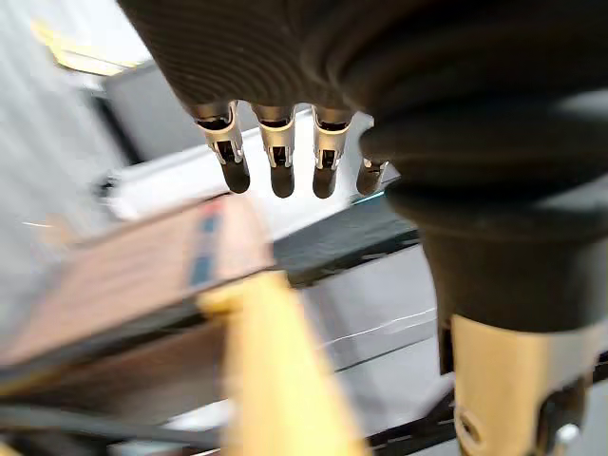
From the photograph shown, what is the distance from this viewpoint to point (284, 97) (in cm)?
7.9

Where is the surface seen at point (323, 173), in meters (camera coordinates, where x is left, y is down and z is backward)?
(-0.007, -0.037, -0.164)

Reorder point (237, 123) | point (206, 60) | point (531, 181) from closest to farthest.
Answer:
point (531, 181)
point (206, 60)
point (237, 123)

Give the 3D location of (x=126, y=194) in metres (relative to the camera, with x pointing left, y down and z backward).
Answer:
(0.599, -0.140, -0.924)

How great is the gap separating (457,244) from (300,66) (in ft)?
0.17

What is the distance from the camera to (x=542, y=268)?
0.135ft

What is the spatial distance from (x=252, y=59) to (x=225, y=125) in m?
0.05

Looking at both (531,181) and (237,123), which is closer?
(531,181)

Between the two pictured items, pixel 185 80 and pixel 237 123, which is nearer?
pixel 185 80

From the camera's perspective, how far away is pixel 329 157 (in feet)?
0.49

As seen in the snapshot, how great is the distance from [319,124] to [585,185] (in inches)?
3.88

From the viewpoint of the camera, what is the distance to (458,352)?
0.06 meters

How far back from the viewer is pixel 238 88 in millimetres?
76

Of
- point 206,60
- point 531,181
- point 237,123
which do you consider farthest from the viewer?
point 237,123

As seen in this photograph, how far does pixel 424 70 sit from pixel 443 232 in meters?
0.03

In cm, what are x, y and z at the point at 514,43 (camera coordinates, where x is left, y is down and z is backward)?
(-2.6, -2.5, -3.7)

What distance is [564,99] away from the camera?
0.04 m

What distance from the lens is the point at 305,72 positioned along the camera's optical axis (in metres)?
0.07

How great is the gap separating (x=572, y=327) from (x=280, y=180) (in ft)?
0.49

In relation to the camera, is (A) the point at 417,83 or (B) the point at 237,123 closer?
(A) the point at 417,83

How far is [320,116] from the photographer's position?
110 mm

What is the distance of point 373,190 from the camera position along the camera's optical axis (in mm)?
164
